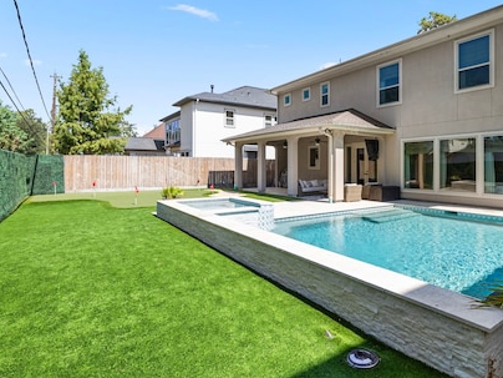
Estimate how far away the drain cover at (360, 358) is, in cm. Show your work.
Opposite edges: (346, 357), (380, 360)
Physical size ≈ 31.0 cm
Size in the image = √((380 - 346)² + (360 - 357)²) = 34 px
Focal length ≈ 360 px
Depth = focal length × physical size / size in the image = 360 × 31.0 / 34 = 328.2 cm
